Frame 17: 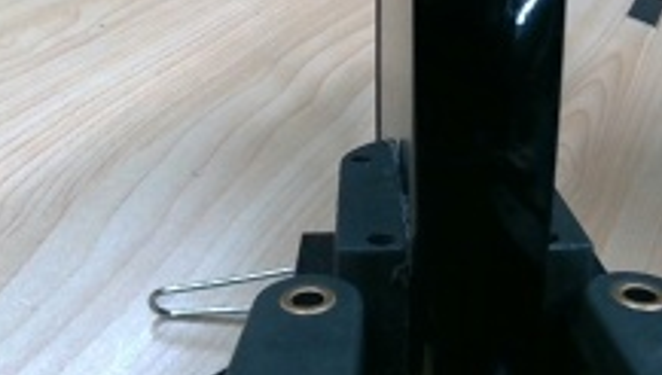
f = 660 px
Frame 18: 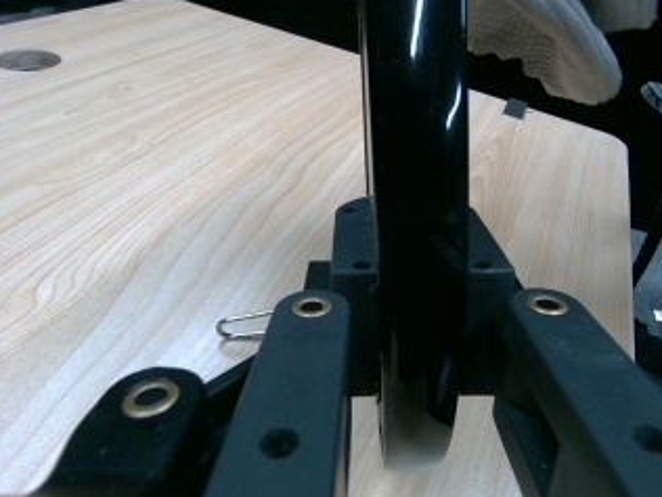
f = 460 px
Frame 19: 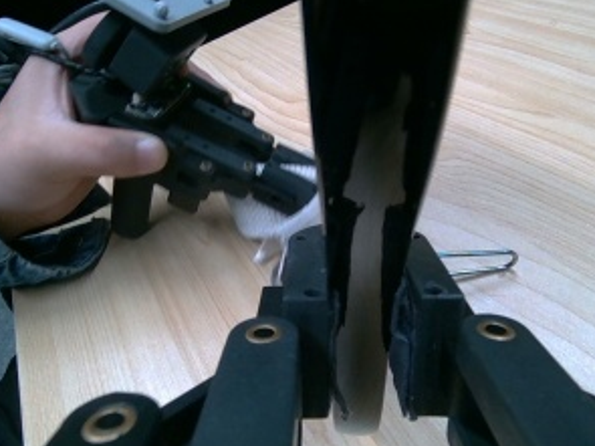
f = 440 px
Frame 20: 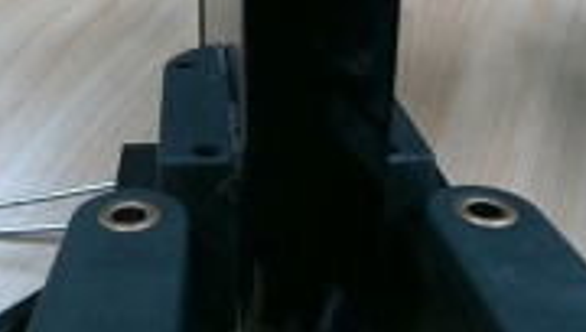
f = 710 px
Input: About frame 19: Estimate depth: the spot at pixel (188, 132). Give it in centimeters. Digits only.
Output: 22.7
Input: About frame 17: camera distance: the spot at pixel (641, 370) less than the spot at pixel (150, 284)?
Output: Yes
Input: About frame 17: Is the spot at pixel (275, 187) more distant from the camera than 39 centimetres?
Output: No
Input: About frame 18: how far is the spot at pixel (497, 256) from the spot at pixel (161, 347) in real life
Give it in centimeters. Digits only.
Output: 17.0
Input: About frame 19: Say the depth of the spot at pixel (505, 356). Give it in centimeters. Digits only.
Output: 6.1
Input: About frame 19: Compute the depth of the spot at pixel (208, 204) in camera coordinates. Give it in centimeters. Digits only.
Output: 30.8
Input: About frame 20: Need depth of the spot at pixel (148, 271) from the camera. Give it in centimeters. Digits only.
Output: 6.7
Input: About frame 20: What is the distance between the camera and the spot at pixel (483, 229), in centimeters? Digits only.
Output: 7.7
